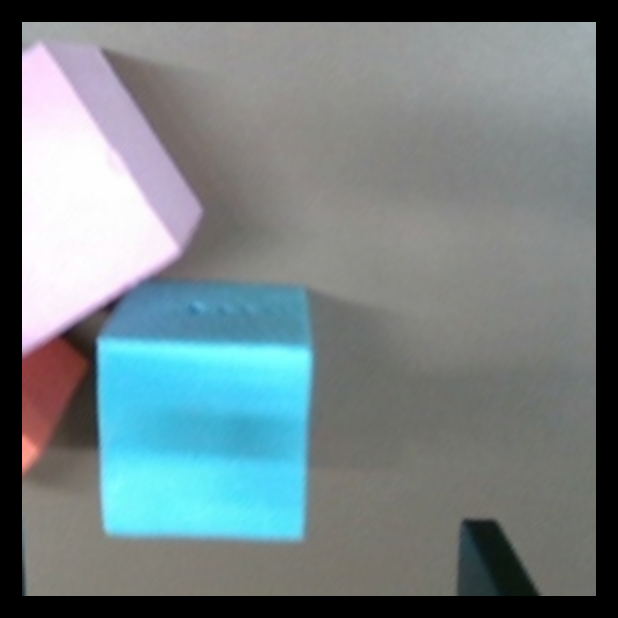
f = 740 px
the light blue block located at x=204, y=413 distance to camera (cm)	20.8
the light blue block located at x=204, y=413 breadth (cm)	5.9
